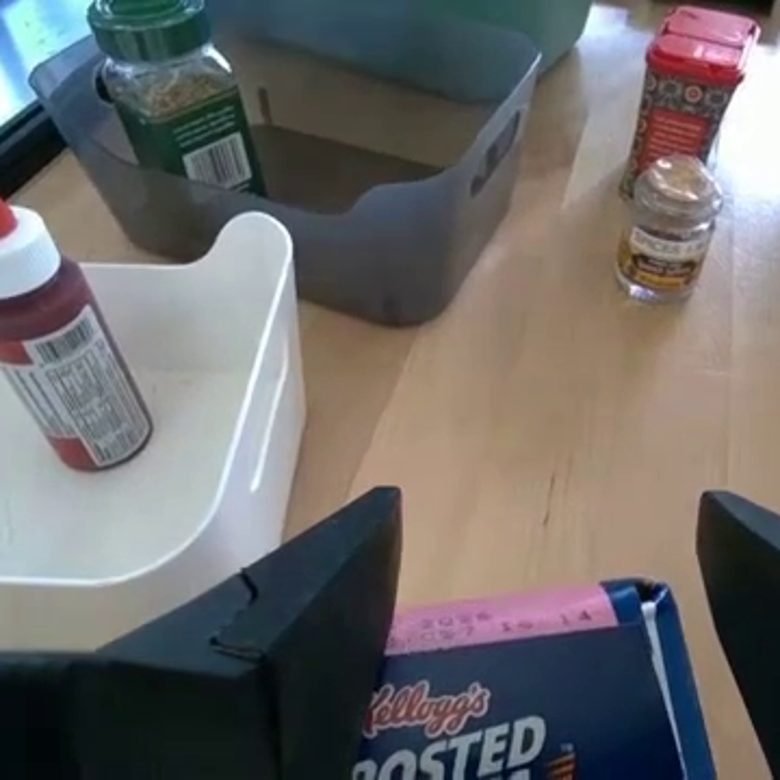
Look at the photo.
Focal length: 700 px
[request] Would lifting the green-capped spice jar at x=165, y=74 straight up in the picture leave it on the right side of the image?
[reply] No
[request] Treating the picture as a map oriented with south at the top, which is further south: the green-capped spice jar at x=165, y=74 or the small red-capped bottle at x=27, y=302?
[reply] The green-capped spice jar
